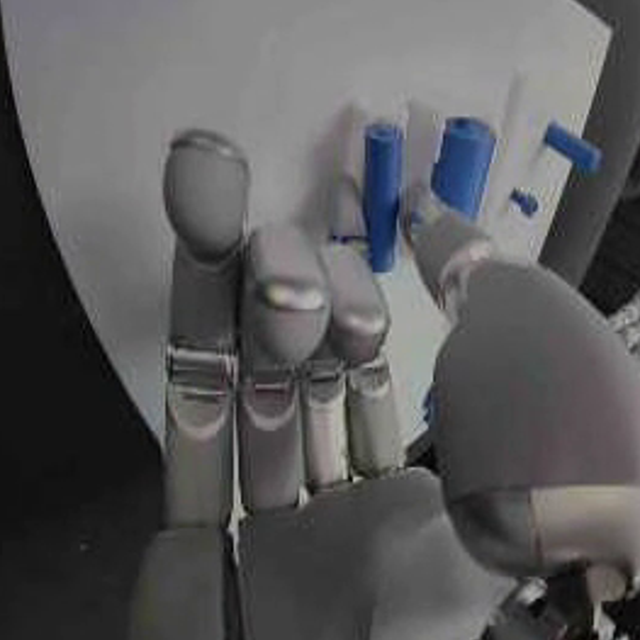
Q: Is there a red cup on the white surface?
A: No, there is no red cup on the white surface.
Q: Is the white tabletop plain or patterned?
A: Plain, with no pattern
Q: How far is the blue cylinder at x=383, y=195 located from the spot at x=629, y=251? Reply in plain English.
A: Around 86 inches.
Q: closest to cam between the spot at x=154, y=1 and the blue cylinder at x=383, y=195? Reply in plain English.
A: the spot at x=154, y=1
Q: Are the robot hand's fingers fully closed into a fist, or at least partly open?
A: Partly open
